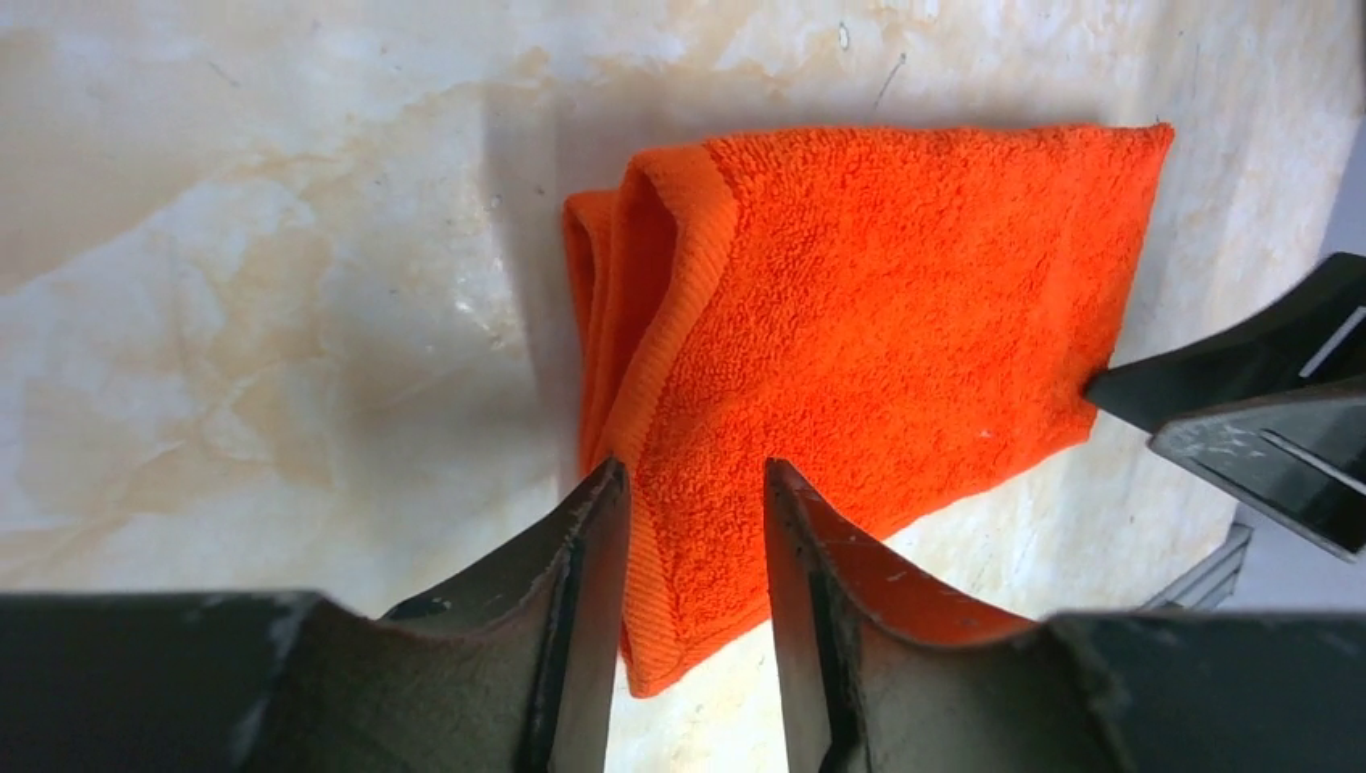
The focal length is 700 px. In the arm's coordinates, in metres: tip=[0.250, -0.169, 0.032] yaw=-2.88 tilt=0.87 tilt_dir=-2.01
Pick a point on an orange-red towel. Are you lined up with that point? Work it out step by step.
Orange-red towel: pixel (851, 285)
Where the gripper would land if lowered straight down: (677, 468)
Offset right in the picture ≈ 0.048 m
Offset up in the picture ≈ 0.038 m
Picture right, in the arm's axes = (cos(yaw), sin(yaw)) = (cos(-2.88), sin(-2.88)) = (-0.966, -0.259)
Picture up, in the arm's axes = (-sin(yaw), cos(yaw)) = (0.259, -0.966)
Move = offset right × picture right + offset up × picture up = 0.048 × (-0.966, -0.259) + 0.038 × (0.259, -0.966) = (-0.037, -0.049) m
Target = tip + move = (0.250, -0.169) + (-0.037, -0.049) = (0.213, -0.218) m
Length of the move = √((-0.037)² + (-0.049)²) = 0.061 m
Lined up (within 0.02 m)? 0.061 ≥ 0.02, so no
